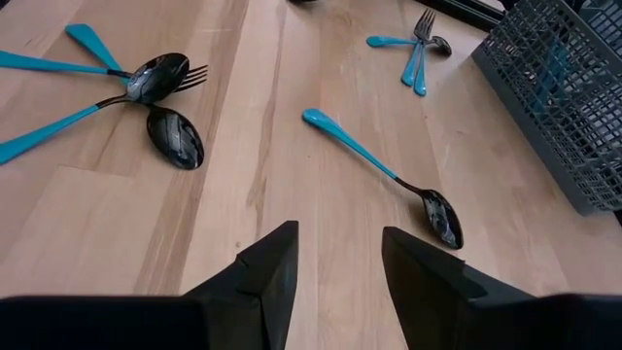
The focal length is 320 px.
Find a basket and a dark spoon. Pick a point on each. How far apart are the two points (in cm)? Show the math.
Basket: at (547, 56), depth ~ 42.7 cm
Dark spoon: at (173, 135), depth ~ 23.6 cm
Difference in the image plane ~ 44.6 cm
Depth difference = 42.7 - 23.6 = 19.1 cm
Distance = sqrt(difference in the image plane**2 + depth difference**2) = sqrt(44.6**2 + 19.1**2) = 48.5 cm
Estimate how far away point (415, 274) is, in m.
0.077
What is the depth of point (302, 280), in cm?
22.8
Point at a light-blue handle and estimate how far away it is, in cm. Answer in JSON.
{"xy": [314, 117], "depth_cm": 30.7}
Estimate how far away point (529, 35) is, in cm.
44.6
